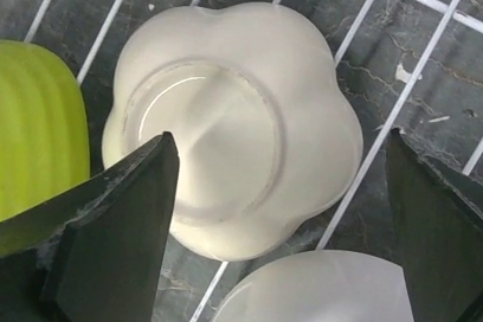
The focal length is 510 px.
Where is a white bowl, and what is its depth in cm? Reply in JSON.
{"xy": [224, 72], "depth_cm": 15.9}
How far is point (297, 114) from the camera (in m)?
0.160
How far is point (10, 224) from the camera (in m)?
0.083
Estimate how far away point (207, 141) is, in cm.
16.1
